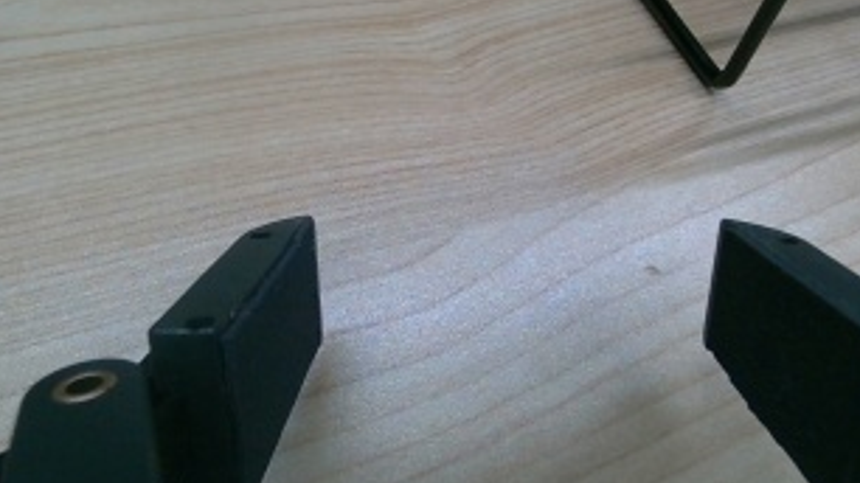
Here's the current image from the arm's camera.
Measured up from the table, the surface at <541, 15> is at 0.000m.
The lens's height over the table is 0.109m.
